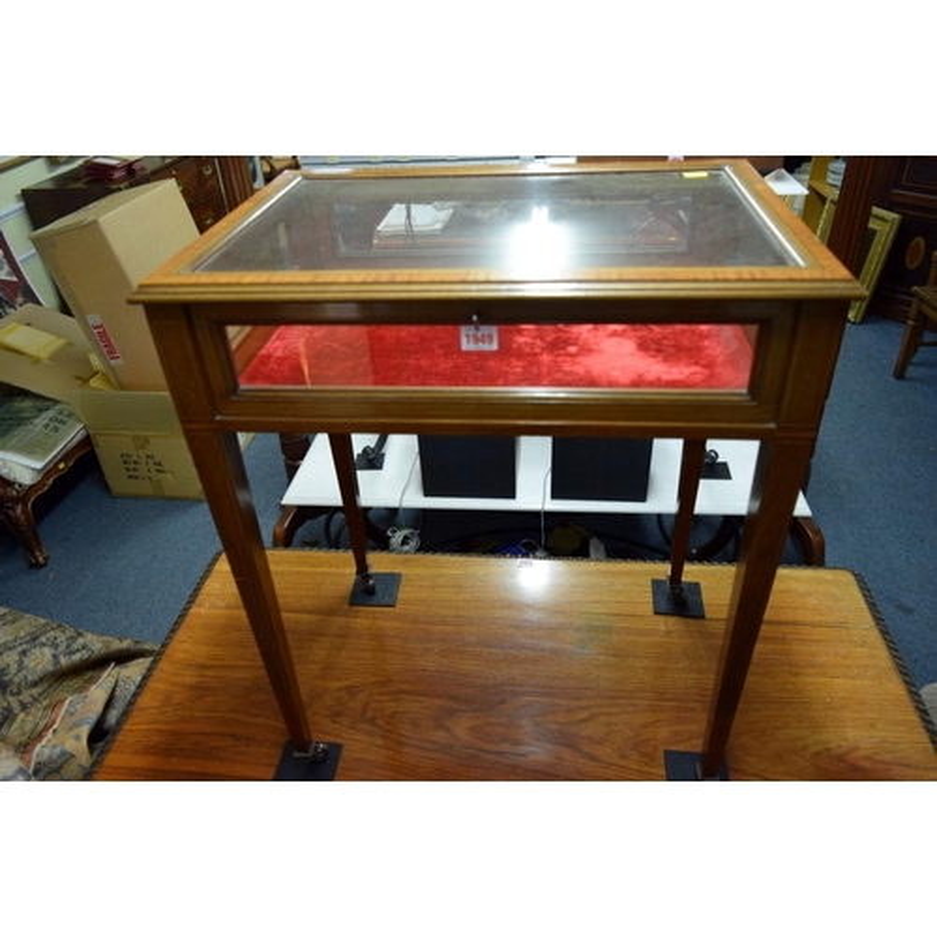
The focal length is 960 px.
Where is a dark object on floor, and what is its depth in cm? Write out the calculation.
Pixel: (600, 469)
Edge pixels: (551, 473), (649, 467)
Span in the image = √((649 - 551)² + (473 - 467)²) = 98 px
Real span ≈ 15.3 cm
Distance from the camera = focal length × real span / span in the image = 960 × 15.3 / 98 = 149.9 cm
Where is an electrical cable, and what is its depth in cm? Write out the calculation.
Pixel: (407, 533)
Edge pixels: (401, 551), (416, 452)
Span in the image = √((416 - 401)² + (551 - 452)²) = 100 px
Real span ≈ 17.5 cm
Distance from the camera = focal length × real span / span in the image = 960 × 17.5 / 100 = 168.0 cm
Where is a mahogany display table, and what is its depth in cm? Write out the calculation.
Pixel: (493, 308)
Edge pixels: (156, 342), (836, 347)
Span in the image = √((836 - 156)² + (347 - 342)²) = 680 px
Real span ≈ 64.5 cm
Distance from the camera = focal length × real span / span in the image = 960 × 64.5 / 680 = 91.1 cm
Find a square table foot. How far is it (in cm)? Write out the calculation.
Pixel: (308, 765)
Edge pixels: (278, 769), (338, 761)
Span in the image = √((338 - 278)² + (769 - 761)²) = 61 px
Real span ≈ 7.0 cm
Distance from the camera = focal length × real span / span in the image = 960 × 7.0 / 61 = 110.2 cm
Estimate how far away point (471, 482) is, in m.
1.551
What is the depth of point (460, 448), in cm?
151.9
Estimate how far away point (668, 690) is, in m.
1.180
